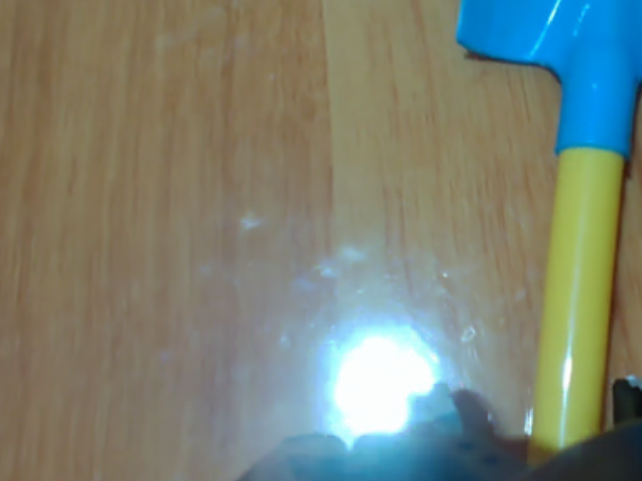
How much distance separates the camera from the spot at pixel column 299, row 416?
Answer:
approx. 244 mm
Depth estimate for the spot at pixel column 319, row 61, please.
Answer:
approx. 270 mm
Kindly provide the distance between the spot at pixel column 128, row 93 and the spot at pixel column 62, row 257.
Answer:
approx. 63 mm
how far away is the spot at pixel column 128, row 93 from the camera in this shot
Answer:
approx. 284 mm
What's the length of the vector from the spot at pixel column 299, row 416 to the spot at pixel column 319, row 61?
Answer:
approx. 122 mm
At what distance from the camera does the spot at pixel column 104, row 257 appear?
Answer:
approx. 272 mm
